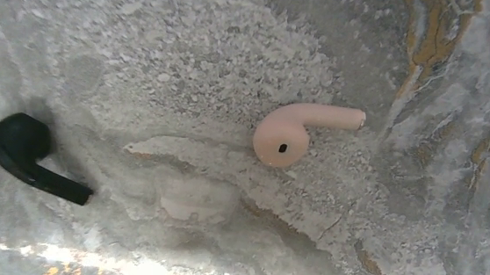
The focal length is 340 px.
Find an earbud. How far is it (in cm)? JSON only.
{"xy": [19, 140], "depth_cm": 9.6}
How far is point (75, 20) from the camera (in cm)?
9.6
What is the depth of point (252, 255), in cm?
11.4
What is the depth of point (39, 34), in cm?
9.6
